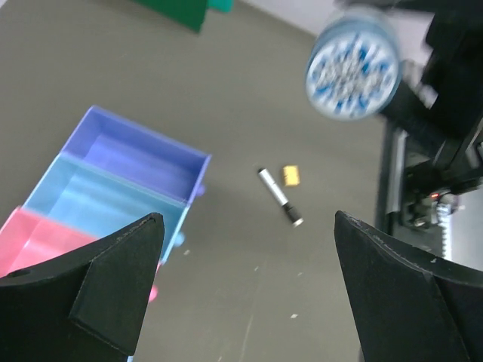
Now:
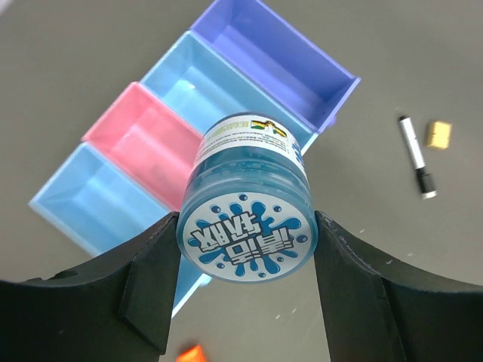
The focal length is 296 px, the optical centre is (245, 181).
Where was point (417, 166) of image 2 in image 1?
[282, 203]
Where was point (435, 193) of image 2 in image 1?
[301, 220]
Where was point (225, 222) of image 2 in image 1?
hidden
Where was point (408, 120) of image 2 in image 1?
[265, 170]
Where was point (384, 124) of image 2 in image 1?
[248, 179]
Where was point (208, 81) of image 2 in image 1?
[91, 184]
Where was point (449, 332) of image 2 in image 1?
on the gripper
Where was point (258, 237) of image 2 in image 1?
hidden
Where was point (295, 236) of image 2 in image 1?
hidden
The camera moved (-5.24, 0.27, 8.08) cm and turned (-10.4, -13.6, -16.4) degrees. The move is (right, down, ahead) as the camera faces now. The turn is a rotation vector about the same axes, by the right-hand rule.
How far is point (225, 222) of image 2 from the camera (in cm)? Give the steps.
Same point in image 1: hidden, so can't triangulate
Depth by eye ≈ 12.2 cm
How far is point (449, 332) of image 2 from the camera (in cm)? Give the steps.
Same point in image 1: it moves with the camera, so can't triangulate
Depth by eye ≈ 5.0 cm
